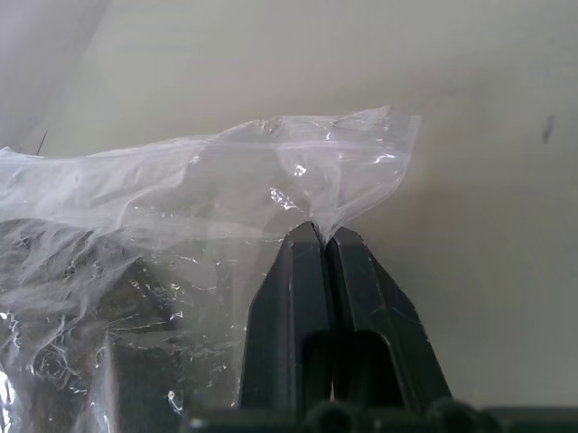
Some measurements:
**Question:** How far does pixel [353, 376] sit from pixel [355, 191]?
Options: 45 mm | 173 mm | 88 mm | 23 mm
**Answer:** 45 mm

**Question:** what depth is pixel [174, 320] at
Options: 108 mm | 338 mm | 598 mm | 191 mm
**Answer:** 108 mm

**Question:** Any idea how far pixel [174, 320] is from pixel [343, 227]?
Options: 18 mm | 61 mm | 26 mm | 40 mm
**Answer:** 61 mm

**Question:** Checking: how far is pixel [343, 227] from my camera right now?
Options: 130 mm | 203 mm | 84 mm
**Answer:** 84 mm

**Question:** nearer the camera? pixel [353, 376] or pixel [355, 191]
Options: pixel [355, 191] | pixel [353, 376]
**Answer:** pixel [353, 376]

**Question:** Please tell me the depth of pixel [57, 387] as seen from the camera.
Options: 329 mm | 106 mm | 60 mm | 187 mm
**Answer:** 106 mm

